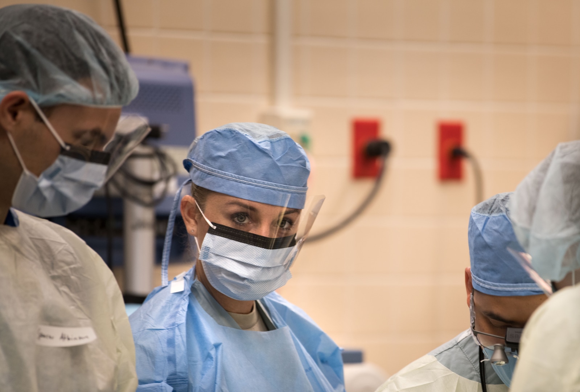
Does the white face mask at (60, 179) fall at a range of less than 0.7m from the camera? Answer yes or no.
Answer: No
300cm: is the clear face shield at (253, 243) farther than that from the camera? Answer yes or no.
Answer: No
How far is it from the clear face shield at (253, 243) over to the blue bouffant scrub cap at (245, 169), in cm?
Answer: 11.2cm
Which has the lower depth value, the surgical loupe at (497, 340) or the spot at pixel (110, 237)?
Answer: The surgical loupe at (497, 340)
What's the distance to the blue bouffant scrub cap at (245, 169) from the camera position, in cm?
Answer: 128.4cm
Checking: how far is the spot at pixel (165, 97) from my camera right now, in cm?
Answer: 176.5cm
